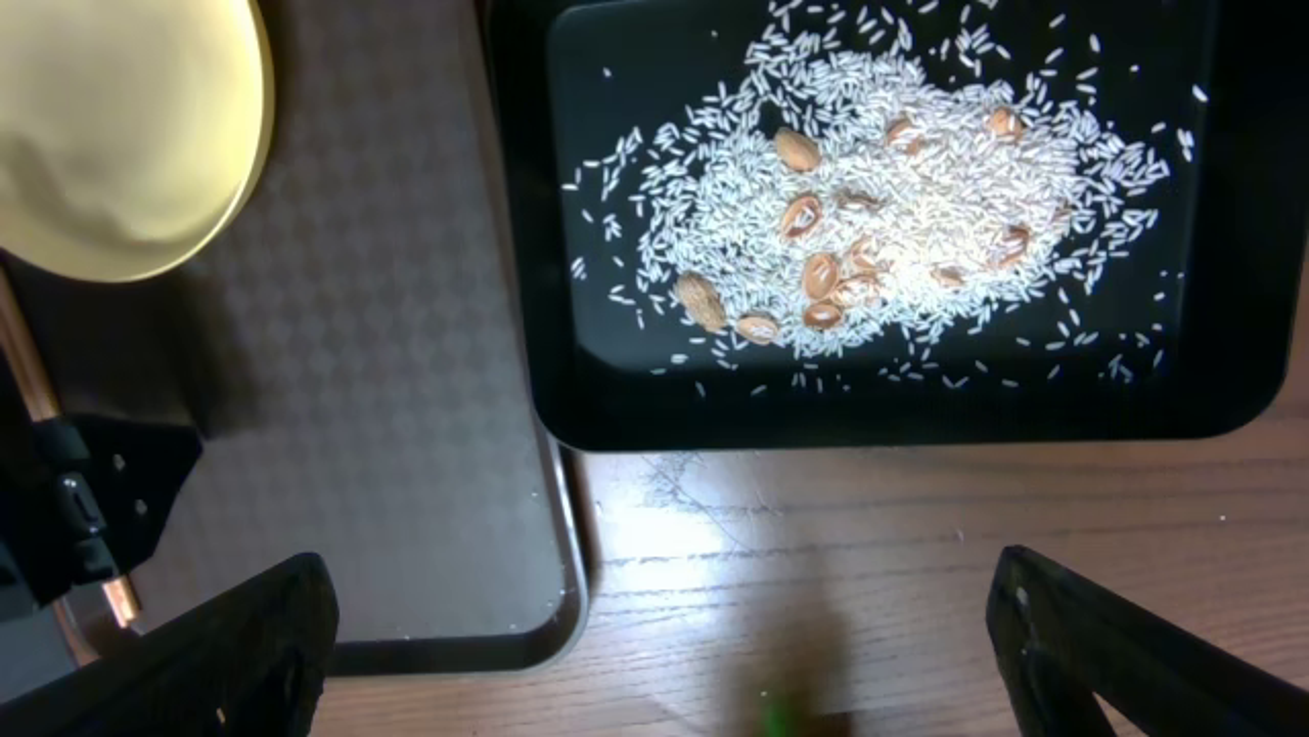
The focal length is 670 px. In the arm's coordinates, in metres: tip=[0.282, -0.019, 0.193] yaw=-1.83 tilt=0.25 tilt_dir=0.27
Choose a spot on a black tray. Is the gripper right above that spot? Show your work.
Black tray: at (1224, 48)
Spot straight below the gripper: (709, 346)
Offset right in the image ≈ 0.183 m
Offset up in the image ≈ 0.117 m
Image right, in the arm's axes = (cos(yaw), sin(yaw)) = (cos(-1.83), sin(-1.83)) = (-0.256, -0.967)
Image up, in the arm's axes = (-sin(yaw), cos(yaw)) = (0.967, -0.256)
Move = offset right × image right + offset up × image up = 0.183 × (-0.256, -0.967) + 0.117 × (0.967, -0.256) = (0.066, -0.207) m
Target = tip + move = (0.282, -0.019) + (0.066, -0.207) = (0.348, -0.226) m
Length of the move = √(0.066² + (-0.207)²) = 0.217 m
Lined up (within 0.02 m)? 0.217 ≥ 0.02, so no
